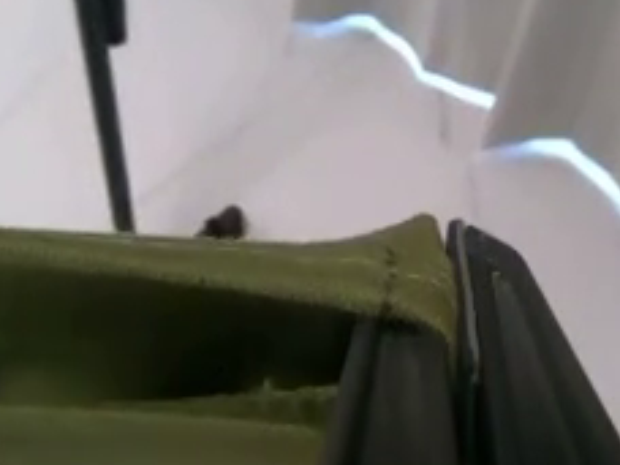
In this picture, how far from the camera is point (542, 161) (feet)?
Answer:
4.7
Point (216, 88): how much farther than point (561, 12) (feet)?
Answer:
0.7
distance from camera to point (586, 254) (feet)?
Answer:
4.4
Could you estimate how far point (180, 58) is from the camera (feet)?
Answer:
5.0
